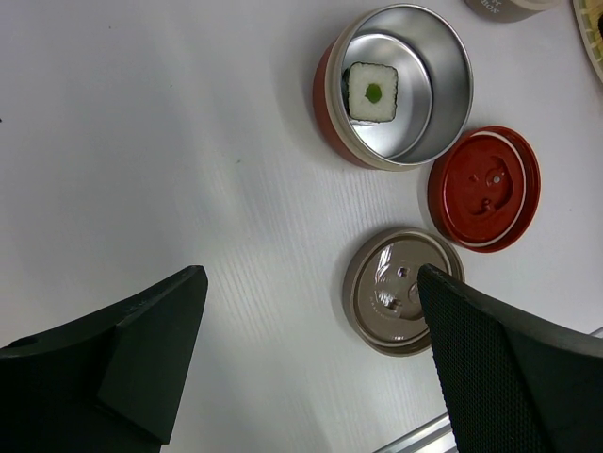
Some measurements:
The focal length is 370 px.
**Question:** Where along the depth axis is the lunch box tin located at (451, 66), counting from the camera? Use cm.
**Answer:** about 28.0 cm

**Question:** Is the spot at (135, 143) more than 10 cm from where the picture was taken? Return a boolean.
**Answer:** true

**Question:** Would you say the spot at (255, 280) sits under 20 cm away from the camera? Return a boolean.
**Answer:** false

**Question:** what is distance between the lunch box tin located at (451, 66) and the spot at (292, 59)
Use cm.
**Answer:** about 12.2 cm

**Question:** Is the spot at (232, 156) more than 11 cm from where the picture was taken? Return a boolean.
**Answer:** true

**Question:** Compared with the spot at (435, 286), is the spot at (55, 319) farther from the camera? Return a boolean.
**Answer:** true

